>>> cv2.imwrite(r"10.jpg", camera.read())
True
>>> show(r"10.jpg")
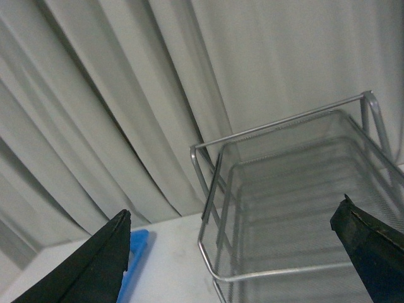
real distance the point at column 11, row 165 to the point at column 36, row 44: 36 centimeters.
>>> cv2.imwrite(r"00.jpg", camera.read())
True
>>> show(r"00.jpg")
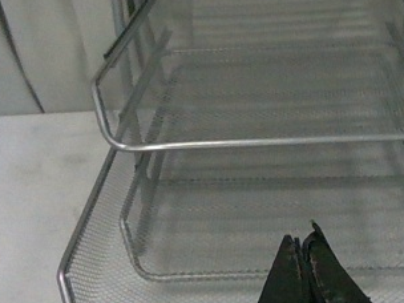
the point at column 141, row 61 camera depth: 49 centimeters.
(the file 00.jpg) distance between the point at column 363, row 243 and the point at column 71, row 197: 31 centimeters.
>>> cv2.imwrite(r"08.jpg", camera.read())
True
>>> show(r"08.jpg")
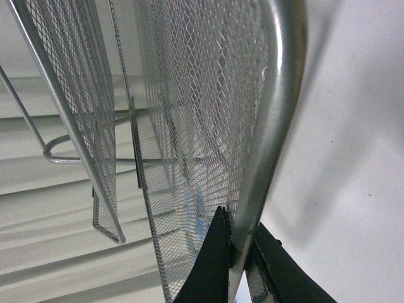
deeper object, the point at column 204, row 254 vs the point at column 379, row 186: The point at column 379, row 186.
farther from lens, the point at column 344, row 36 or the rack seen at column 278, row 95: The point at column 344, row 36.
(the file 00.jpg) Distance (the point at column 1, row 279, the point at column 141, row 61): 23 centimeters.
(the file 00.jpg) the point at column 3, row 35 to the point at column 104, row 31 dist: 13 centimeters.
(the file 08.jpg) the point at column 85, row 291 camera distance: 86 centimeters.
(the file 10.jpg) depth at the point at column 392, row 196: 33 centimeters.
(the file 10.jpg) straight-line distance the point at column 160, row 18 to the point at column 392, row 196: 46 centimeters.
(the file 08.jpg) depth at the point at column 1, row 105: 39 centimeters.
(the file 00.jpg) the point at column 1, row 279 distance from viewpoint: 50 centimeters.
